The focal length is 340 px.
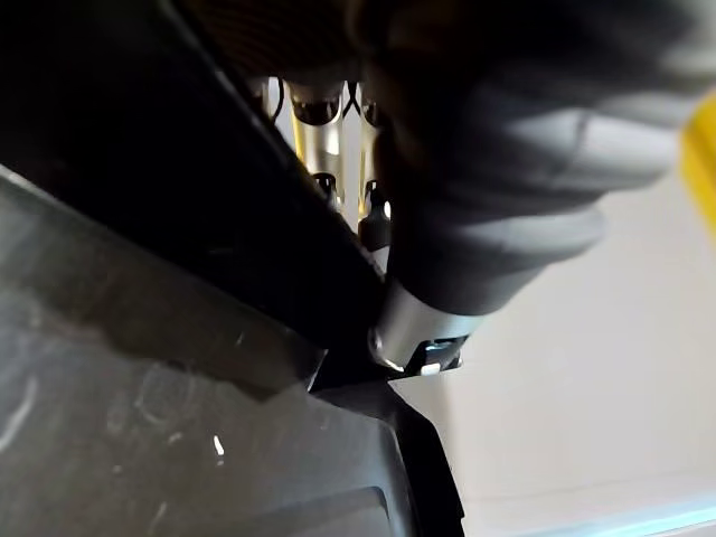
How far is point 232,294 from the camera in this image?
88mm

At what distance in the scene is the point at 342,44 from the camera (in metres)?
0.072

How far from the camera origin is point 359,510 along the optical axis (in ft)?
0.410

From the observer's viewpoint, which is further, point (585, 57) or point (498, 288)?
point (498, 288)

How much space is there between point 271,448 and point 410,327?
0.174 ft

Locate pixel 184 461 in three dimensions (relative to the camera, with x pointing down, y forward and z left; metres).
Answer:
(0.038, 0.071, 0.038)

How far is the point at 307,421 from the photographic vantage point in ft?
0.358

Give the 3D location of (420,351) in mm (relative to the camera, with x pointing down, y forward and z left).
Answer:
(20, 91, -14)

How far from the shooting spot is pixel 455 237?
2.60 inches

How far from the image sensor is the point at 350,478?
0.125m

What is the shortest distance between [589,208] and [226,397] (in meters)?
0.090

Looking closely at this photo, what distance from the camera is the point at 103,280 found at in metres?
0.062

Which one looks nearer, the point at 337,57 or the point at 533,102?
the point at 533,102

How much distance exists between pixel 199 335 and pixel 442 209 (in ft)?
0.201

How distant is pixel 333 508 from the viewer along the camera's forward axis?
0.114 metres

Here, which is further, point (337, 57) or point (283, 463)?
point (283, 463)

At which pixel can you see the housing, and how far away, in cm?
[168, 425], 6.9 cm

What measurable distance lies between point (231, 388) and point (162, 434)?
1.9cm
